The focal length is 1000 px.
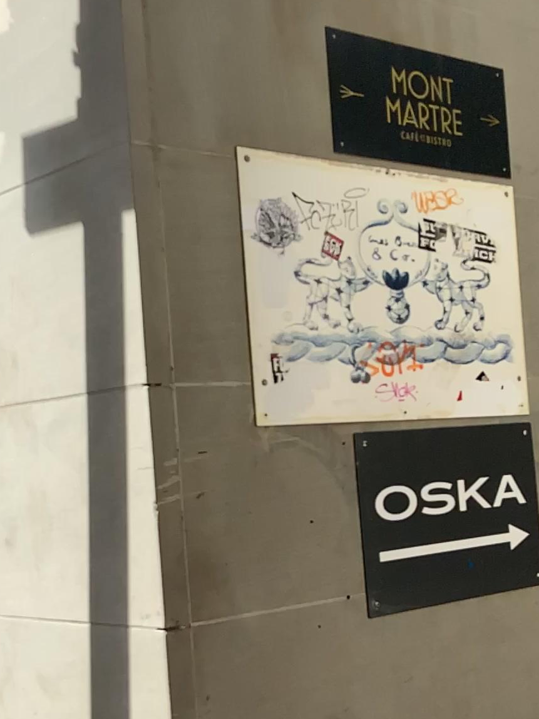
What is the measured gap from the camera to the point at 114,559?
1.96 meters

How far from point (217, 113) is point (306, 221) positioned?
0.29 m

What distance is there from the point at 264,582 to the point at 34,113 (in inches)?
43.1

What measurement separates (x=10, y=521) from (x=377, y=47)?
4.41 feet

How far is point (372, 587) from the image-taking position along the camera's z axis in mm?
2113

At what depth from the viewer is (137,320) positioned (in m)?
1.92

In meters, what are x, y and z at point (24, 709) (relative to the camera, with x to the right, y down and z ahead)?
(-0.53, 0.76, 2.15)

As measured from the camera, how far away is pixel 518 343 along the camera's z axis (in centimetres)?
245

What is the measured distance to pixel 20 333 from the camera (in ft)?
7.16

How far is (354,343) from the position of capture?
217 cm

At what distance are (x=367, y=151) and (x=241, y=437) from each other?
73 centimetres

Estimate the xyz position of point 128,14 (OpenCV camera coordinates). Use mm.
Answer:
(-271, -662, 1989)

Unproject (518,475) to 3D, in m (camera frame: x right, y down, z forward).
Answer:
(0.61, 0.28, 2.40)

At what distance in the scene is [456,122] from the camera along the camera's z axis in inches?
95.4

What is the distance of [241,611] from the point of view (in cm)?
193

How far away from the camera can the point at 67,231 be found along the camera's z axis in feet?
6.80

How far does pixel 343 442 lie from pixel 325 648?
17.1 inches
